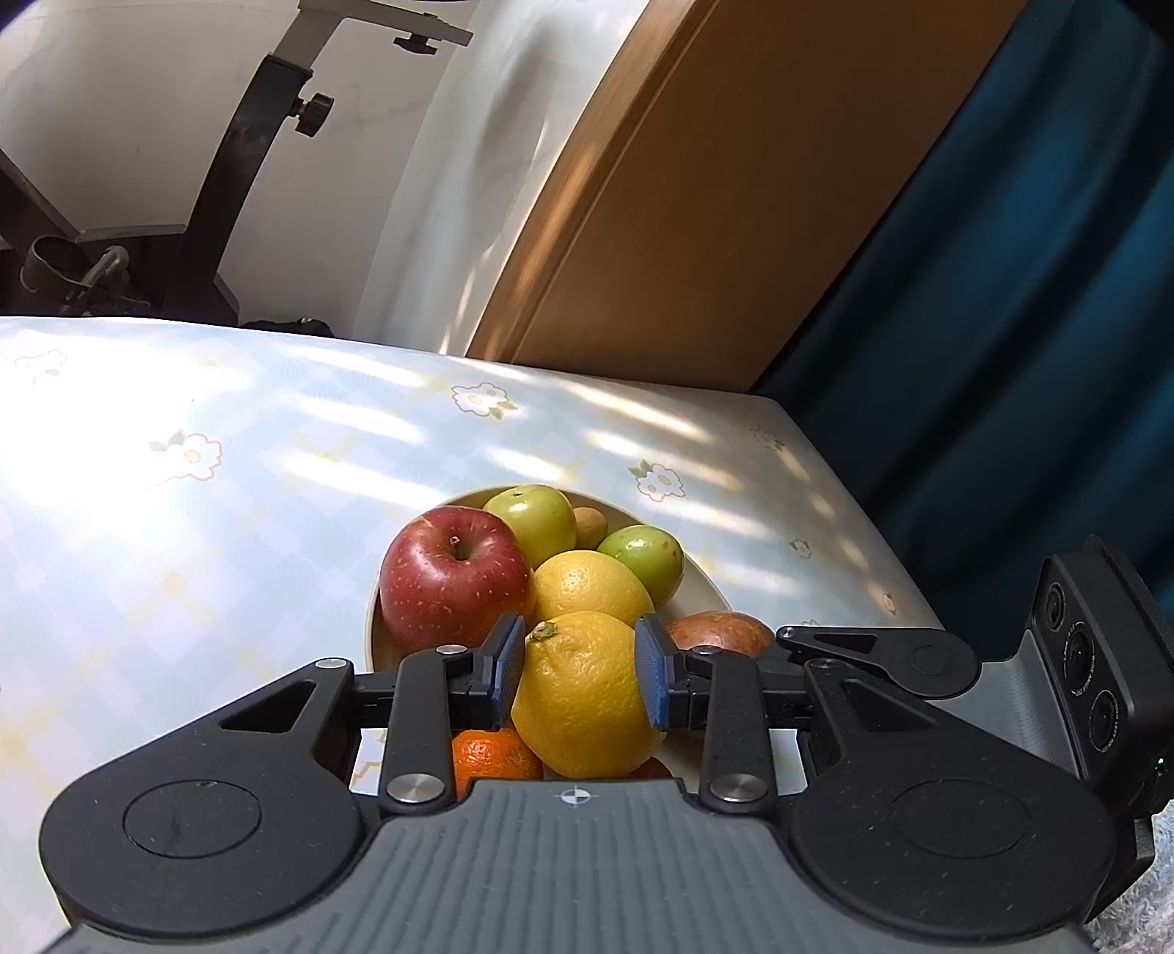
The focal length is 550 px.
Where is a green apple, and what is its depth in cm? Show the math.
Position in the image: (650, 551)
Edges: (620, 529), (678, 585)
Span in the image = sqrt((678 - 620)**2 + (585 - 529)**2) = 81 px
Real span ~ 4.0 cm
Depth = focal length * real span / span in the image = 550 * 4.0 / 81 = 27.2 cm
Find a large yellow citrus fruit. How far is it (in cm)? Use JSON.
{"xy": [580, 713], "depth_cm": 16.2}
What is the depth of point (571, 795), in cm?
5.9
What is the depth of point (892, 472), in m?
0.568
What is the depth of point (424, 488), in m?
0.289
